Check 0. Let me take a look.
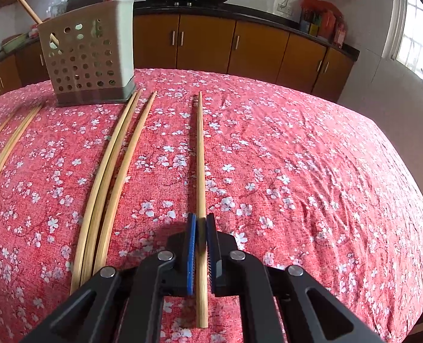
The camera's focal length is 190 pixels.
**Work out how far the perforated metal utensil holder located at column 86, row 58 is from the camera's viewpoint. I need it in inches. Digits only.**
6.5

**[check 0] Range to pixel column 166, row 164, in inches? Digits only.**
6.5

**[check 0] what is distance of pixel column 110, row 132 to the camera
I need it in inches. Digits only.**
7.2

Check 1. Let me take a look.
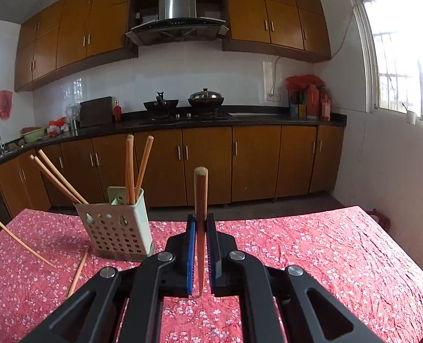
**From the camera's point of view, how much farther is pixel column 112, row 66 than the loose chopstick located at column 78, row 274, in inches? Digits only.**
52.2

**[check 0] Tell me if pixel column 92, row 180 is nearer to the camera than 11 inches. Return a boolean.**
True

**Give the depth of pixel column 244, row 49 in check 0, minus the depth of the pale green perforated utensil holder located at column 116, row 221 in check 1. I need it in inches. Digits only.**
33.3

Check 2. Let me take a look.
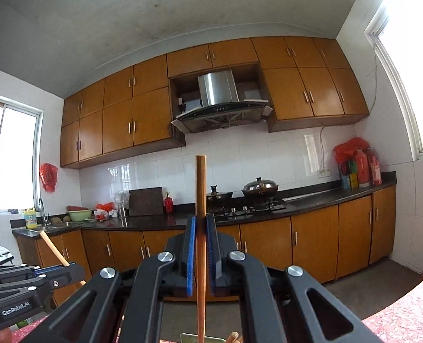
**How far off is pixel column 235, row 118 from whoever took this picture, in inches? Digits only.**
67.1

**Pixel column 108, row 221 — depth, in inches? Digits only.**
69.1

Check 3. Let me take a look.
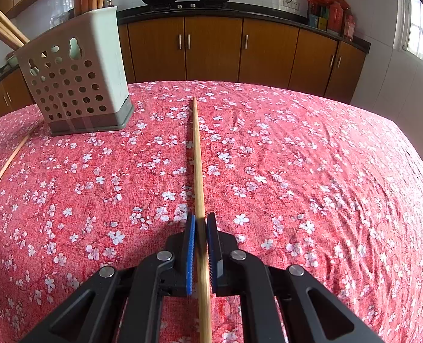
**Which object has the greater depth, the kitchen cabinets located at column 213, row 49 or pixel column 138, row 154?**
kitchen cabinets located at column 213, row 49

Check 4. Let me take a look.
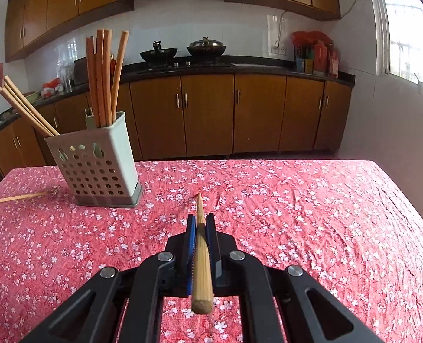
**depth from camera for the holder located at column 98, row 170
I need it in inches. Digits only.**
9.5

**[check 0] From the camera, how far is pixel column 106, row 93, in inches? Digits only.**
8.4

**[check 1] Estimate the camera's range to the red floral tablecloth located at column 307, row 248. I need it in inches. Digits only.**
14.2

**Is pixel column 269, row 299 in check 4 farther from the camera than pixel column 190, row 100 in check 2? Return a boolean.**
False

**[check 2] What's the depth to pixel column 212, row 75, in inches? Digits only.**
65.8

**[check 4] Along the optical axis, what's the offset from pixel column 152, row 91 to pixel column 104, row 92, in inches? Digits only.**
-41.7

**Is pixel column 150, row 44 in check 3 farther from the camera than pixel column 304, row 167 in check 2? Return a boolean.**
False

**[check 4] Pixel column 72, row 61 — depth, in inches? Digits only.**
53.2

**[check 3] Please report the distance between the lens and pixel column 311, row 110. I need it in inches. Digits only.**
10.4

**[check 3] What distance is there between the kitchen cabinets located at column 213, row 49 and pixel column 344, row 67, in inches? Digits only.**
44.5

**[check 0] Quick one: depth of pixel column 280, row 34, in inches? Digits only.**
40.6

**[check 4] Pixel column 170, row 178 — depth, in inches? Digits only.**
14.0

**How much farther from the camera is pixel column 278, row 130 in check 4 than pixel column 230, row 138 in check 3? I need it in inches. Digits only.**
50.8

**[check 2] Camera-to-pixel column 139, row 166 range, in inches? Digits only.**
81.3

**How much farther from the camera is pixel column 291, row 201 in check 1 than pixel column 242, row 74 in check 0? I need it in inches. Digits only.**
16.6

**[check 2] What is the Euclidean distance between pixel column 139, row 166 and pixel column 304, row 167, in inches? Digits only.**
72.1

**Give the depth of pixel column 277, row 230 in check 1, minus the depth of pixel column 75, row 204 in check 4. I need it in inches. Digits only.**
5.7

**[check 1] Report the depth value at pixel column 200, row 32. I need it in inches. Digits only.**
55.2

